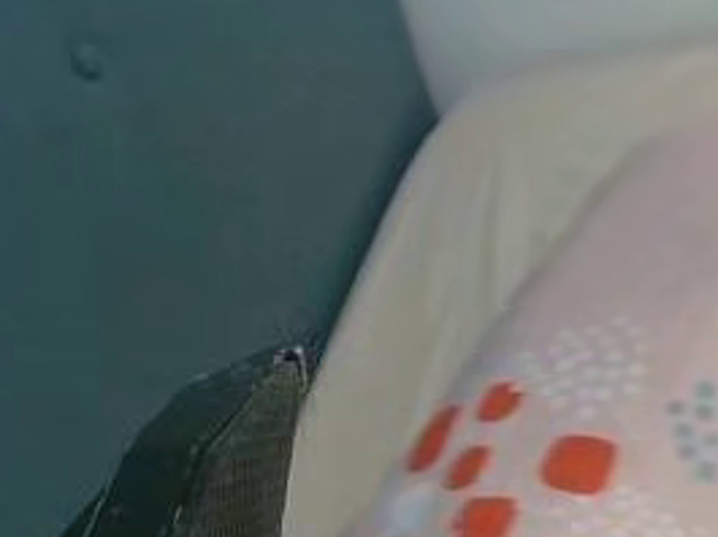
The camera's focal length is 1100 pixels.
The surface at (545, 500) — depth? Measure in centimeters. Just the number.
41.1
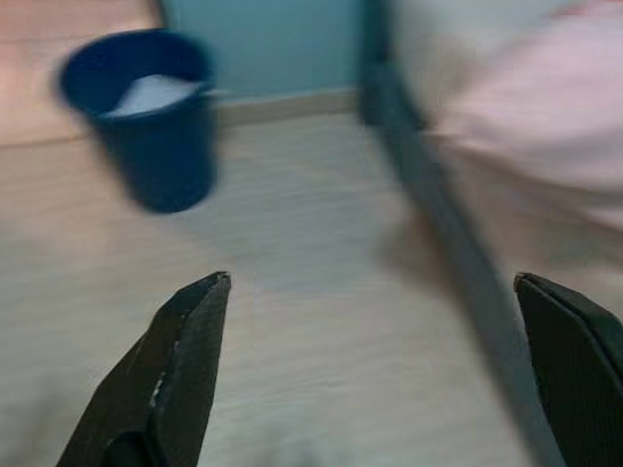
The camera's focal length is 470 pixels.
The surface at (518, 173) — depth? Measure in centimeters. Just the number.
44.1
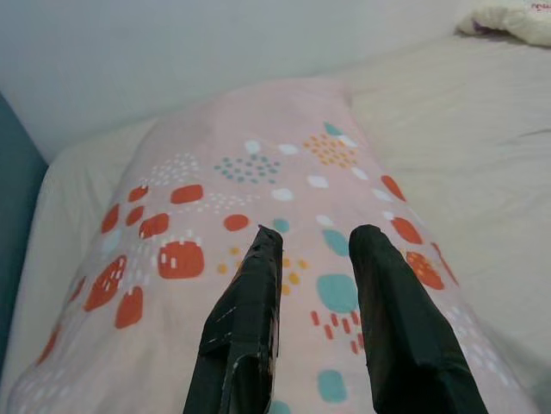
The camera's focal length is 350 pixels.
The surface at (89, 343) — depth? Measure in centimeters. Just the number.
22.0
